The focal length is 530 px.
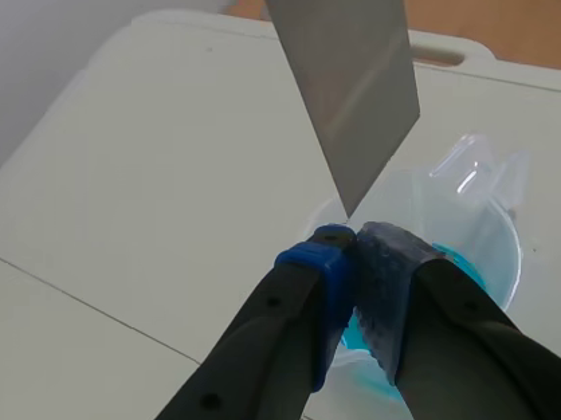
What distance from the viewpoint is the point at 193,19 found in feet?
1.611

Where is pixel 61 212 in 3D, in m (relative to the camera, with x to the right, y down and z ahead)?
(-0.166, 0.002, 0.407)

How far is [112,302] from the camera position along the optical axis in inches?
13.79

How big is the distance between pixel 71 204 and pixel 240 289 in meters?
0.165

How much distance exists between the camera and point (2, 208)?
16.87 inches

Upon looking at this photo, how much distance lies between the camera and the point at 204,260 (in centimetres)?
34.7

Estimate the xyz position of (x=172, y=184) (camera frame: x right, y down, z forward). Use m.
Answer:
(-0.078, -0.018, 0.390)

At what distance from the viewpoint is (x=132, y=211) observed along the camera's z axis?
1.272ft

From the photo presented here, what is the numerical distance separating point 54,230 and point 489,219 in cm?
30.9

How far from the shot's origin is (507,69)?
357 millimetres

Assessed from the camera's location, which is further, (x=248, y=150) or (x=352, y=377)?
(x=248, y=150)

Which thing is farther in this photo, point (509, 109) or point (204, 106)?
point (204, 106)

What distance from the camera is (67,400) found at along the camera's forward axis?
32.2cm

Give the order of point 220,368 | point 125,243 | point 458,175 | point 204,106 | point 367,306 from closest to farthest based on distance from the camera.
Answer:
point 220,368, point 367,306, point 458,175, point 125,243, point 204,106

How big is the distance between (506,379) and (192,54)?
438 mm

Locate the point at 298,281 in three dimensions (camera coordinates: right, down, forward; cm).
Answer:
(0.4, 1.4, 10.1)

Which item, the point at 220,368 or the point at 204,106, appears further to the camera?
the point at 204,106

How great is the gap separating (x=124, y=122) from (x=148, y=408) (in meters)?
0.237

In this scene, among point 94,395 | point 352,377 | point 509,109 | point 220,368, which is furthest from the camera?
point 509,109

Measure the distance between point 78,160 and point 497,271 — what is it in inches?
13.10

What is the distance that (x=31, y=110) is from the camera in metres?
0.612

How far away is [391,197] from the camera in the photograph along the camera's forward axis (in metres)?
0.254

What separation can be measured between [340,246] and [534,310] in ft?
0.647
